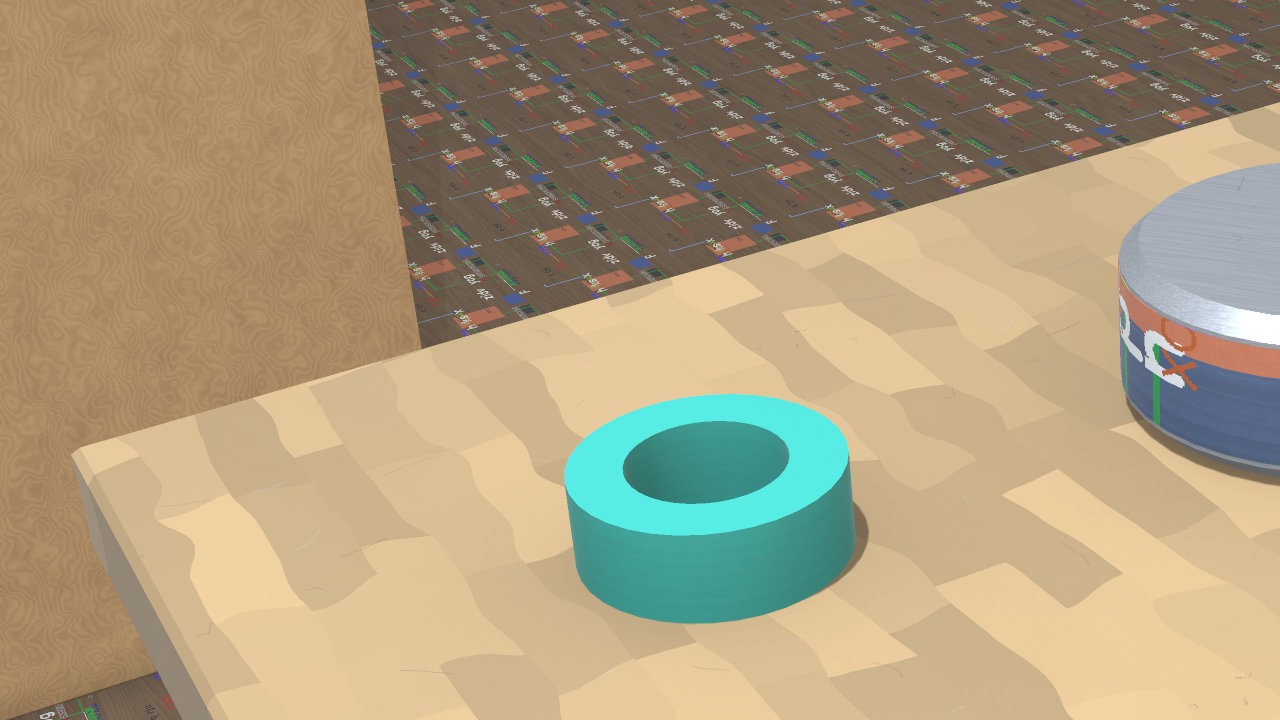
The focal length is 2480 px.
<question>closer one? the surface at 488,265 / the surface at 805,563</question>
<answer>The surface at 805,563.</answer>
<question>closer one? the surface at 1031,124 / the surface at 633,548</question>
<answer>The surface at 633,548.</answer>
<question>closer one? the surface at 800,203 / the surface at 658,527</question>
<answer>The surface at 658,527.</answer>
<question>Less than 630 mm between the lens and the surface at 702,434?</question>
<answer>Yes.</answer>
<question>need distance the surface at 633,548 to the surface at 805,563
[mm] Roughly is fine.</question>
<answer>32 mm.</answer>
